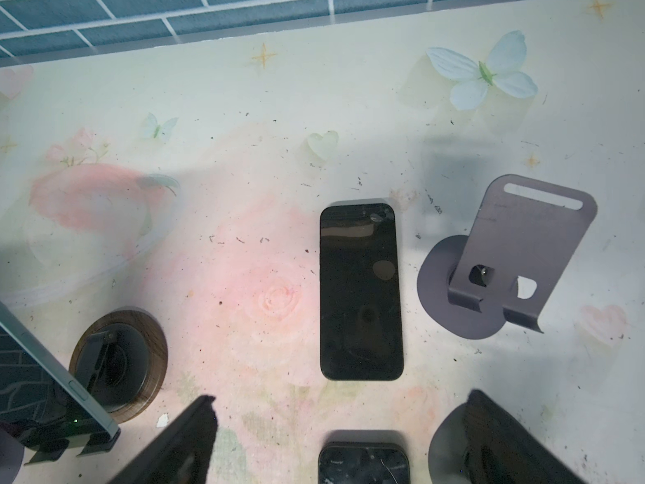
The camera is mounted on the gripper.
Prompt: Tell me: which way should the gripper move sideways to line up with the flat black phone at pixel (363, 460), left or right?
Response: Right.

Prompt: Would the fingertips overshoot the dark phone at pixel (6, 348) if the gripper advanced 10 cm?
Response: Yes.

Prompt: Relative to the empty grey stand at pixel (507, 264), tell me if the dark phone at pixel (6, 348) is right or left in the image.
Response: Left.

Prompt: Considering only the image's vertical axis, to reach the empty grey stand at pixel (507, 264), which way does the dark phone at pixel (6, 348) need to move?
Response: Up.

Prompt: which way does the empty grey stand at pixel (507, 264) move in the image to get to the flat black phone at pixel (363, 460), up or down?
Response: Down.

